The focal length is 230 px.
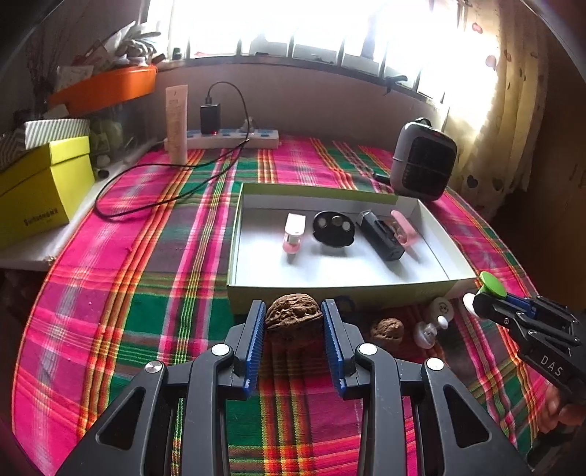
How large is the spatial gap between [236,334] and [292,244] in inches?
5.31

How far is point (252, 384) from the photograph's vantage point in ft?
0.231

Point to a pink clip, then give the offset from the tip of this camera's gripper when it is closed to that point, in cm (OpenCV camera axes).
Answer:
(293,234), offset (0.1, -4.7, 7.2)

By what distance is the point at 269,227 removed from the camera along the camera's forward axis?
24.4cm

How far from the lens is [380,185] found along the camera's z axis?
369 millimetres

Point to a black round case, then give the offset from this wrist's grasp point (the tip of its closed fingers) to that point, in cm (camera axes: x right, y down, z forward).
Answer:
[333,229], offset (4.3, -5.5, 10.1)

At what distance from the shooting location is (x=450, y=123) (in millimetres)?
540

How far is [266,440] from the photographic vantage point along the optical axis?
10.2 cm

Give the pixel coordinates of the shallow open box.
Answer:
[330, 286]

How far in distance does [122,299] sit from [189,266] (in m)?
0.074

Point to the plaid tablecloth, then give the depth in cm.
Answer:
(147, 293), 16.5 cm

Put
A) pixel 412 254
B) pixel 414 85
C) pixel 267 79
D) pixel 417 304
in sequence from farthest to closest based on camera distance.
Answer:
1. pixel 414 85
2. pixel 267 79
3. pixel 412 254
4. pixel 417 304

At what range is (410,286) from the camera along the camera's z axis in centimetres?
16.2

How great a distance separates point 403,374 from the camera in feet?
0.214

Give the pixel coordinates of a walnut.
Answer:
(293, 317)

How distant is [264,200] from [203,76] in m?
0.472

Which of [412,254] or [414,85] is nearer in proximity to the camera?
[412,254]

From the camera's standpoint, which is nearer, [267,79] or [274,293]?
[274,293]

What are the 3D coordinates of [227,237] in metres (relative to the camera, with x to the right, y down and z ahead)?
(-0.069, -0.012, 0.229)

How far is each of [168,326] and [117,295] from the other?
65 mm

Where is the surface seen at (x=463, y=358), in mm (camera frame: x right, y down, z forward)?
(160, 103, 149)

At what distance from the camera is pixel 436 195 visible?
349 mm
